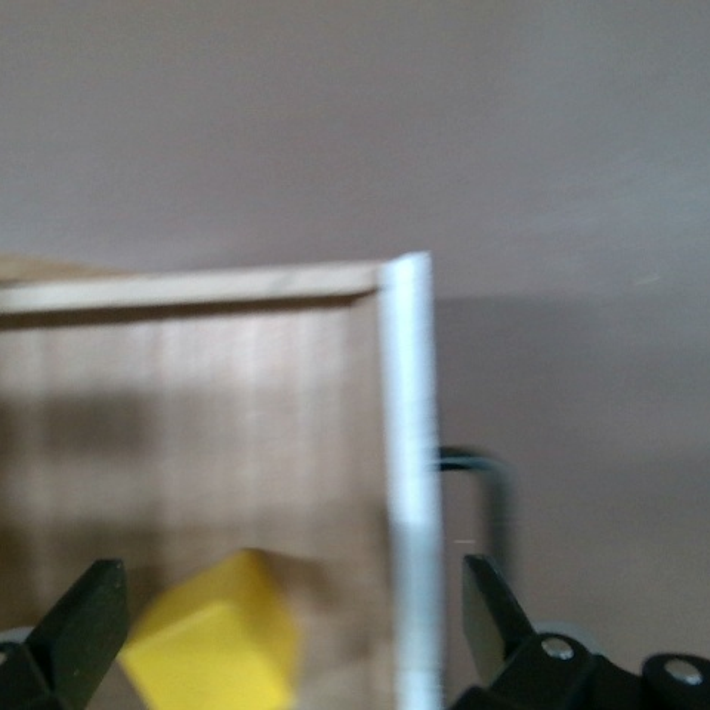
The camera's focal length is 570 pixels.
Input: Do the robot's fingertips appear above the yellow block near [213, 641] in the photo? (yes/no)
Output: yes
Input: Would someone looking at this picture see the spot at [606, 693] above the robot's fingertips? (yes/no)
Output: no
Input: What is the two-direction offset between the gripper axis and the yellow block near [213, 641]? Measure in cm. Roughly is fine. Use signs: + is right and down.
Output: [-3, 3]
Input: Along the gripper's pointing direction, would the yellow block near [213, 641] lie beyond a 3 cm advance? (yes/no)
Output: no
